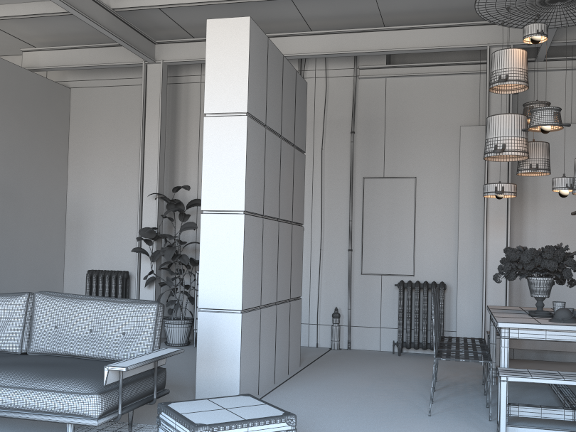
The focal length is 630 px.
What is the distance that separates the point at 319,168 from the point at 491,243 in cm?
259

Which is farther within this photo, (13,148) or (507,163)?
(13,148)

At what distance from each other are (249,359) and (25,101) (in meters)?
5.61

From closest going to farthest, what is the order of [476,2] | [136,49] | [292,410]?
[292,410], [476,2], [136,49]

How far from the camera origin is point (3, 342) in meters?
4.56

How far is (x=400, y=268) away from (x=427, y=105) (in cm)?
223

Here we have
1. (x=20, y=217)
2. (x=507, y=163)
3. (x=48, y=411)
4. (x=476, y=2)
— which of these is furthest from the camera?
(x=20, y=217)

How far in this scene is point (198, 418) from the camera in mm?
3587

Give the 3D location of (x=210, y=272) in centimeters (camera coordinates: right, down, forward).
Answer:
(-64, 47, 527)

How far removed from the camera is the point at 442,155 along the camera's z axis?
8.38 meters

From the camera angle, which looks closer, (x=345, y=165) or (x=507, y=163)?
(x=507, y=163)

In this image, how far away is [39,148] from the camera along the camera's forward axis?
30.3 ft

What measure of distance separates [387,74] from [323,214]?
2104 mm

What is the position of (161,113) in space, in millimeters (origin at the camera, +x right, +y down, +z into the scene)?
(-1723, -1402, 8745)

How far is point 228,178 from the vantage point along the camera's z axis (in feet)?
17.3

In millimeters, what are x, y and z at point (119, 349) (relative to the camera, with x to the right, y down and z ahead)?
(-1156, 915, 4334)

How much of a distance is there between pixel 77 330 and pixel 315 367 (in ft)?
10.7

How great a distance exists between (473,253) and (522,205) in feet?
2.81

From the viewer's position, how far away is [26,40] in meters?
9.53

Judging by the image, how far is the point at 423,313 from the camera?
7.98m

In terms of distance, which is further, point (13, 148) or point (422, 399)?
point (13, 148)

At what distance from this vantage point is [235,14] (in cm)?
820

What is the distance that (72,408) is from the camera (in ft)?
11.9
